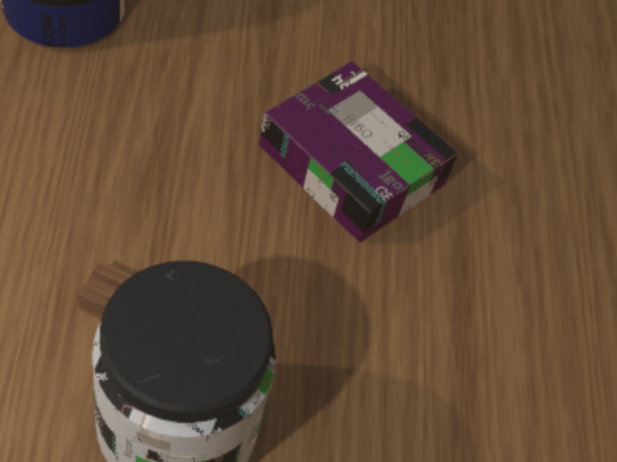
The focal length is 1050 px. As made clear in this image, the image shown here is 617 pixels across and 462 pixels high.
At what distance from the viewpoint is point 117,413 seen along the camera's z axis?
1.474ft

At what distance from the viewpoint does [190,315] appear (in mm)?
457

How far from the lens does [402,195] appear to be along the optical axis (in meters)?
0.61

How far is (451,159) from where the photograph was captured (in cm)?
62.6

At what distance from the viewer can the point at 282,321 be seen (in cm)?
58.0

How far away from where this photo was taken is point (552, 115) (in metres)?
0.70

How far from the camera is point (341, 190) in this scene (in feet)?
1.98

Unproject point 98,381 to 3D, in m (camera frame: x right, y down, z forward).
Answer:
(-0.092, 0.066, 0.453)

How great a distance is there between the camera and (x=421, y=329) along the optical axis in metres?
0.59

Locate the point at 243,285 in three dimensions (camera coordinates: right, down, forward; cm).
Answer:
(-2.9, 2.4, 47.0)

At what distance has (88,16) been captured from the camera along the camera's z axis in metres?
0.65
